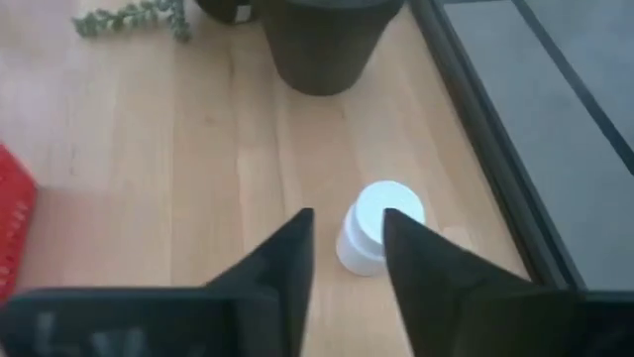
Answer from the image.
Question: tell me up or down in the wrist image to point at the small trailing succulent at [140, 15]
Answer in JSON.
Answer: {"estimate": "up"}

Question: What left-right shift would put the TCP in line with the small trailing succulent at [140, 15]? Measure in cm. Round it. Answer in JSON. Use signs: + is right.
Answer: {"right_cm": -18}

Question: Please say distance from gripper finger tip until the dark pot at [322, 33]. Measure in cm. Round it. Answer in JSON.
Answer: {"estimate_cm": 15}

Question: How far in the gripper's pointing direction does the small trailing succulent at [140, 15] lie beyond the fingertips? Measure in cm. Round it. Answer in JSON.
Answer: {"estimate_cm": 24}

